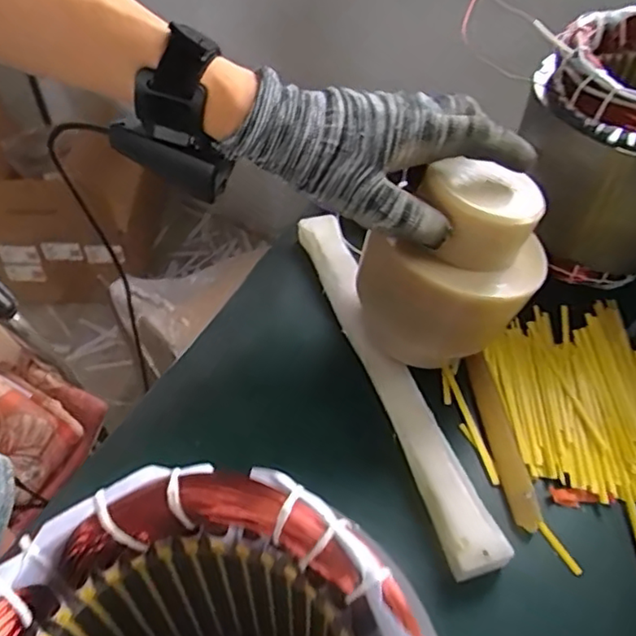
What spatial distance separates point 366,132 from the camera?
331 millimetres

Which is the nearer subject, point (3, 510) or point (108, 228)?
point (3, 510)

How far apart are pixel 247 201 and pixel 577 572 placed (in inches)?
51.14

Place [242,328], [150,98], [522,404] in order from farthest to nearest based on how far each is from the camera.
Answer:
[242,328] > [522,404] > [150,98]

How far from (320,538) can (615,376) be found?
31.9cm

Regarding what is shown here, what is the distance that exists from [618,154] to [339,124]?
20.4cm

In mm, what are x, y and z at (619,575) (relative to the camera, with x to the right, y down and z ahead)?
(172, 147, 350)

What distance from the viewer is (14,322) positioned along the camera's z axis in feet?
2.232

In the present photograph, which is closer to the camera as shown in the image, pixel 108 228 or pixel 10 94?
pixel 108 228

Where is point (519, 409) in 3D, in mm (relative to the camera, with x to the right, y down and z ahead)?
(137, 62, 417)

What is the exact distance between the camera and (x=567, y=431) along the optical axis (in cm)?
40.1

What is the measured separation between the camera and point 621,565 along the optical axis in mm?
353

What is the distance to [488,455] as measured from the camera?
15.62 inches

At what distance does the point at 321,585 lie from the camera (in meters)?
0.202

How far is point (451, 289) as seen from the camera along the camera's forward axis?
1.149ft

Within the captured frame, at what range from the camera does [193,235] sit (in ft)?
5.057

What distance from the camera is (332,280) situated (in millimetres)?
478

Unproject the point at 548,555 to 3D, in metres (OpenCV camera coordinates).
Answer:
(0.136, 0.140, 0.361)

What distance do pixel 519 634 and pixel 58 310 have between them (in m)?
1.311

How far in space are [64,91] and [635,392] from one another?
157.2 centimetres

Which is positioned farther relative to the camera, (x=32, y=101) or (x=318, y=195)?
(x=32, y=101)

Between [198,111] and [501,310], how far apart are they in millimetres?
207

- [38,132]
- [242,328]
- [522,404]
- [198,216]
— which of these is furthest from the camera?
[198,216]
